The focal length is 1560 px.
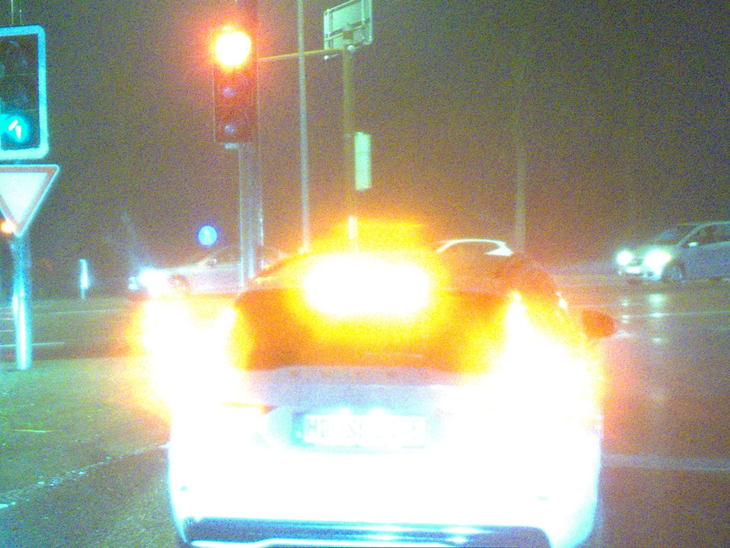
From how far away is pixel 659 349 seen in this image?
64.3ft

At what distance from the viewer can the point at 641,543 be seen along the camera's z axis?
25.8ft

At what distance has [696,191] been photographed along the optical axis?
217ft

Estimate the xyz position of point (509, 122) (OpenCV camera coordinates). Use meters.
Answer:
(5.03, -5.22, 54.26)

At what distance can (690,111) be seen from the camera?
64.6m

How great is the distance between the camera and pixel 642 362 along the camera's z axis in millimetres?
17439

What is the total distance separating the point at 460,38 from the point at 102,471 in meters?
43.9

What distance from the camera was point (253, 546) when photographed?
19.7 ft

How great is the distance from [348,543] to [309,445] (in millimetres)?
402

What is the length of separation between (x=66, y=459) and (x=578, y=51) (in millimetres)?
43585

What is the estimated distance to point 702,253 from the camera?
38406 mm

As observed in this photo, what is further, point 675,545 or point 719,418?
point 719,418

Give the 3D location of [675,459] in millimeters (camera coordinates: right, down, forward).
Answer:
(2137, 1268, 10746)

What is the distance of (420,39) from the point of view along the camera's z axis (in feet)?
211

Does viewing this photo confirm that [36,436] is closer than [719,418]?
Yes

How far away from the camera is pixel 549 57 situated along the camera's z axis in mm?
51603

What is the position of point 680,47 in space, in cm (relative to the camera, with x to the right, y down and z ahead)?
(1334, -952, 6602)

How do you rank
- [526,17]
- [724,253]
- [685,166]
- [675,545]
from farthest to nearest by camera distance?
1. [685,166]
2. [526,17]
3. [724,253]
4. [675,545]

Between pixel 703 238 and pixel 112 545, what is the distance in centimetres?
3219

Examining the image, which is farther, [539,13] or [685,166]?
[685,166]

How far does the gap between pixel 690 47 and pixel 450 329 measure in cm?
6188

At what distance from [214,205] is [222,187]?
0.68 m

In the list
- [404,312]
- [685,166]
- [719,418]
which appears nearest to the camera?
[404,312]
